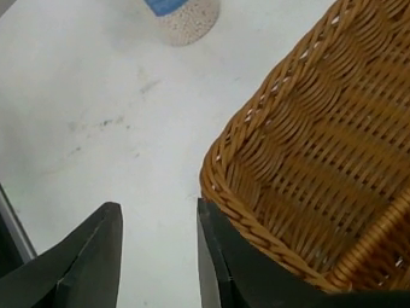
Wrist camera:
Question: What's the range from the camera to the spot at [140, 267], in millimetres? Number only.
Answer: 339

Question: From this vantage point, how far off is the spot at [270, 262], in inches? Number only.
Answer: 3.7

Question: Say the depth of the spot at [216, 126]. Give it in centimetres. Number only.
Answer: 36.4

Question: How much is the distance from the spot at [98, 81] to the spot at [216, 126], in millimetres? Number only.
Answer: 145

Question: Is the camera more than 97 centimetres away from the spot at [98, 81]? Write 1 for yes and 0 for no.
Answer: 0

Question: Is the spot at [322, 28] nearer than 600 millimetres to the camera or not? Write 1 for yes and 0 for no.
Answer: 1

